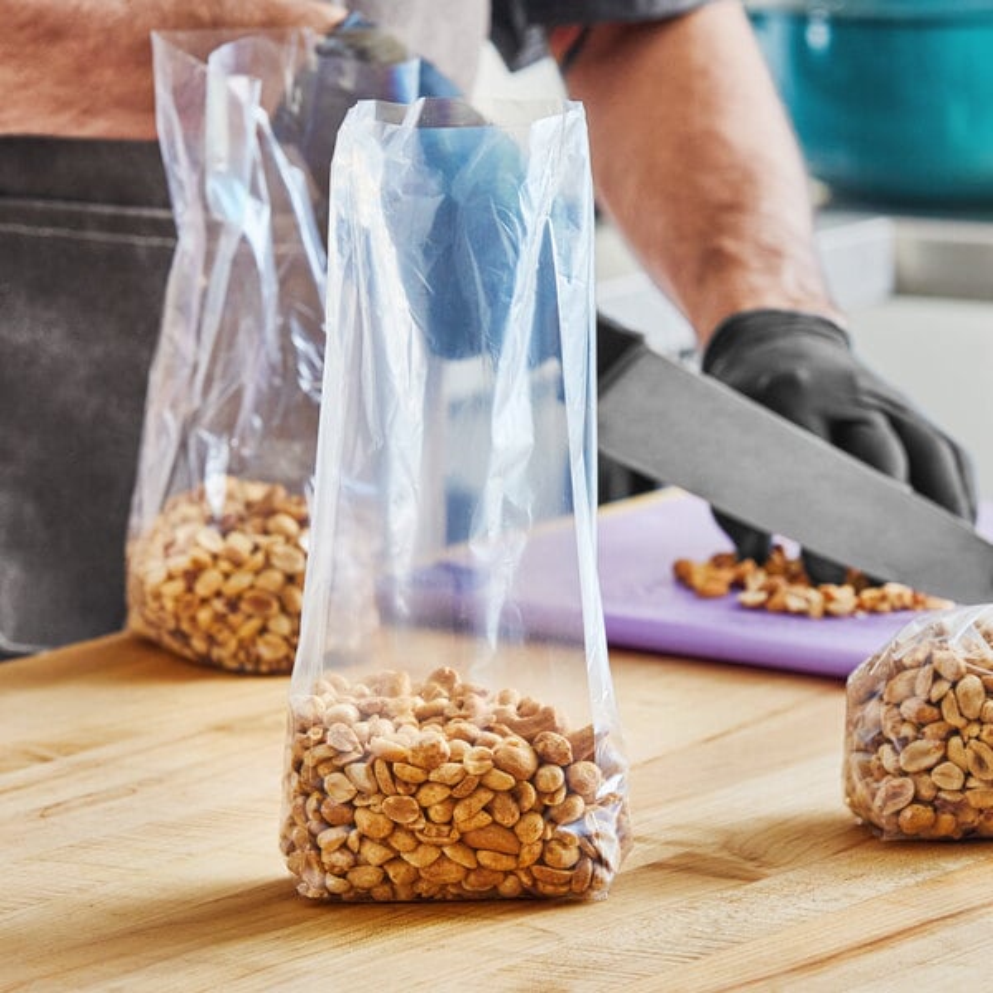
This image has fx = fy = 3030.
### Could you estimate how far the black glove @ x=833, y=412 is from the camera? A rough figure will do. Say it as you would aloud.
One hundred fifty-three centimetres.

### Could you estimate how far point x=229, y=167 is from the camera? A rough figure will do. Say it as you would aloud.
One hundred forty centimetres.

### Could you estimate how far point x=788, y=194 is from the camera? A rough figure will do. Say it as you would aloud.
One hundred eighty-one centimetres.

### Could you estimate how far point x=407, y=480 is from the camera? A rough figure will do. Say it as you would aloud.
One hundred eighteen centimetres.

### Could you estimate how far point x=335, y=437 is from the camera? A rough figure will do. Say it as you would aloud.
One hundred seventeen centimetres.

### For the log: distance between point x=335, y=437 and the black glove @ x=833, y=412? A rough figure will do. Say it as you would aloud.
Forty-two centimetres.

